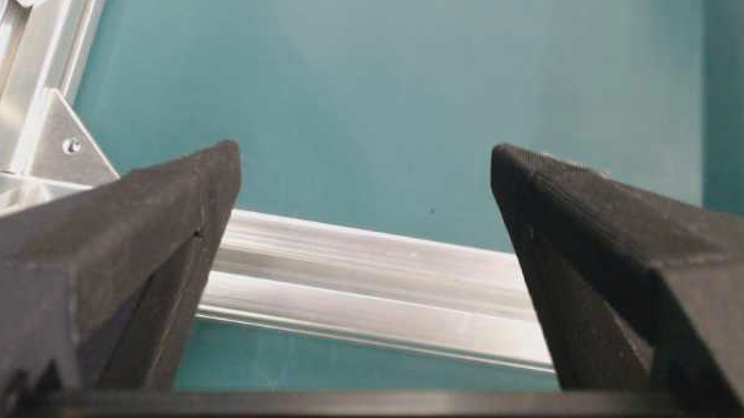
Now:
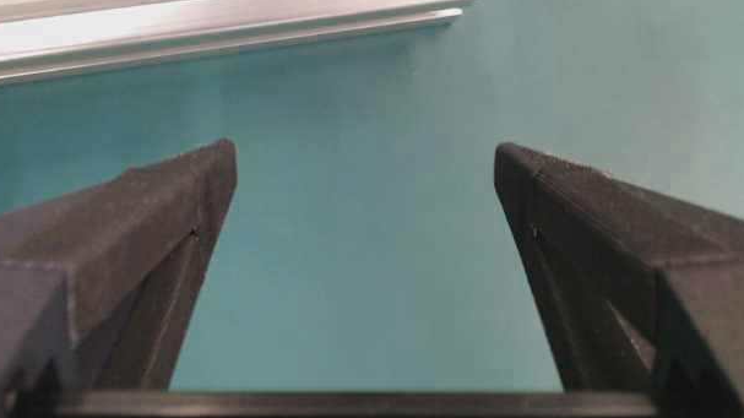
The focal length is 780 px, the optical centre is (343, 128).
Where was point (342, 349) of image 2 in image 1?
out of view
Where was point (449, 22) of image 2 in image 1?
out of view
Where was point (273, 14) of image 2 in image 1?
hidden
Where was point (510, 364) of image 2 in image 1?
out of view
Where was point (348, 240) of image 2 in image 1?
out of view
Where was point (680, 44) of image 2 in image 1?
out of view
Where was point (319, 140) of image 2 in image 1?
out of view
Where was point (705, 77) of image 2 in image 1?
out of view
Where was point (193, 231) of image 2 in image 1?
on the gripper
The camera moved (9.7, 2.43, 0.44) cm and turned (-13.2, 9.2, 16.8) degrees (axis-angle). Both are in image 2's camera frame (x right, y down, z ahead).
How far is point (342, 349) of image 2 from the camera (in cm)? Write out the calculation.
Match in image 1: out of view, so can't triangulate
Depth by eye ≈ 25.1 cm
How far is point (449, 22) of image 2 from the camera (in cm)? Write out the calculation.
Match in image 1: out of view, so can't triangulate
Depth by eye ≈ 27.2 cm
